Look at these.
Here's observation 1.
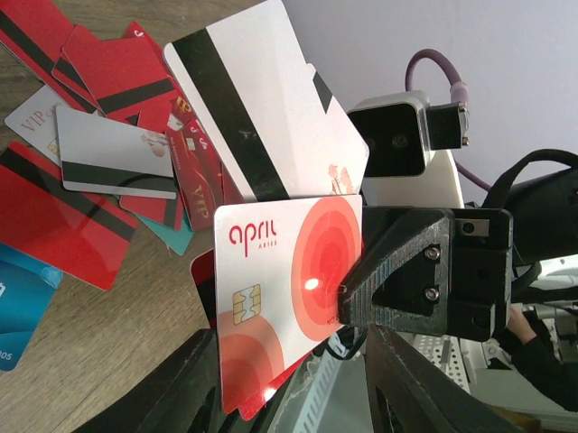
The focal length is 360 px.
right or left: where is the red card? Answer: left
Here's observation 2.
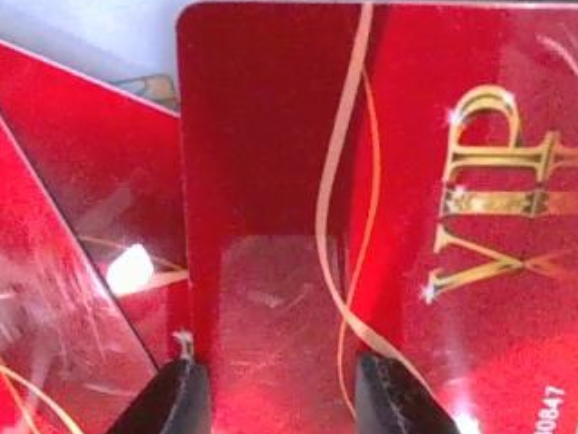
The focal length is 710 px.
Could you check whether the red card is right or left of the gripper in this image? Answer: right
